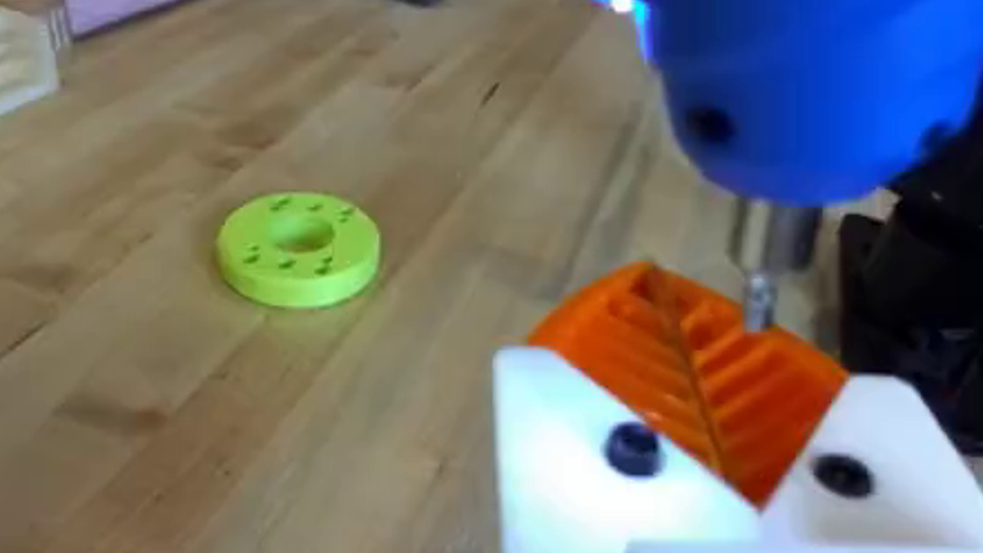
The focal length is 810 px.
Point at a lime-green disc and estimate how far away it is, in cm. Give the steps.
Location: (302, 241)
Edge pixels: (217, 249), (380, 249)
Size in the image = 380 - 217 = 163 px
True size ≈ 8.7 cm
Distance from the camera = focal length · true size / size in the image = 810 · 8.7 / 163 = 43.2 cm
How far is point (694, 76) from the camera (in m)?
0.096
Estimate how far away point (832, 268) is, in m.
0.517
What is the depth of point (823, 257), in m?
0.528
